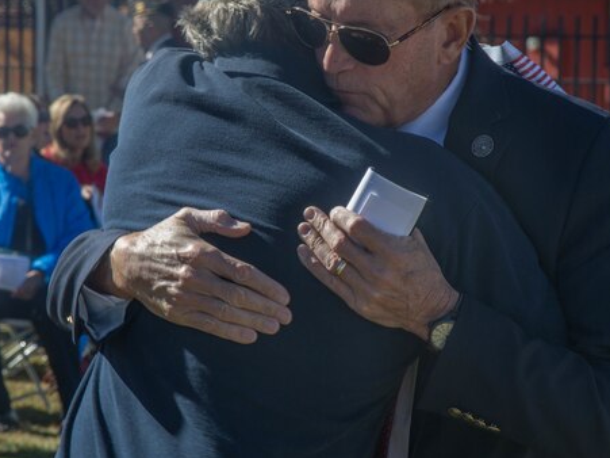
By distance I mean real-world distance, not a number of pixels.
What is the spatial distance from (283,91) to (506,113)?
1.07ft

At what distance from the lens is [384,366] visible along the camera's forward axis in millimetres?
1922

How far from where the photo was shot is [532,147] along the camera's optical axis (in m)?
1.98

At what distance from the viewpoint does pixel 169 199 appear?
6.56 feet

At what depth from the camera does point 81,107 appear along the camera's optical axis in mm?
8282

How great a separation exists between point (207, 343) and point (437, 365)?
0.31 metres

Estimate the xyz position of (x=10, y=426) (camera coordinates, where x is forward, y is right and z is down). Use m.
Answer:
(7.64, -1.60, 1.06)

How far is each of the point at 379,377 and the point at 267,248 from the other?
23 centimetres

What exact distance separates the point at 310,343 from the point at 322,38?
43 cm

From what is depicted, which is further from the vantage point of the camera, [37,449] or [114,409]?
[37,449]

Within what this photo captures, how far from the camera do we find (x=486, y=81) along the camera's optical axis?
203cm

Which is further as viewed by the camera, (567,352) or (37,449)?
(37,449)

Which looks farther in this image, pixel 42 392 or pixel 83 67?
pixel 83 67

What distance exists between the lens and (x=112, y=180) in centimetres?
214

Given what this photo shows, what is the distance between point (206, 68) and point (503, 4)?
28.1 metres

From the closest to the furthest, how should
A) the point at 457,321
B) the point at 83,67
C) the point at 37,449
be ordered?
the point at 457,321 → the point at 37,449 → the point at 83,67

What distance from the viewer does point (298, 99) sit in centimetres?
192

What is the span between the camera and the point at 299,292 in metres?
1.88

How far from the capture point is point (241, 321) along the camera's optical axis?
1.86 metres

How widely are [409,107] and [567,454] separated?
1.76 ft

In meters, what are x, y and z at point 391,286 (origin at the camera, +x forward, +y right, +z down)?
(1.82, 0.11, 0.07)

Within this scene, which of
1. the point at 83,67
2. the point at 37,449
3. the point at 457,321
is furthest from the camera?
the point at 83,67

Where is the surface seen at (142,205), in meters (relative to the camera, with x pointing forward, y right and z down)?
(2.05, -0.24, -0.03)
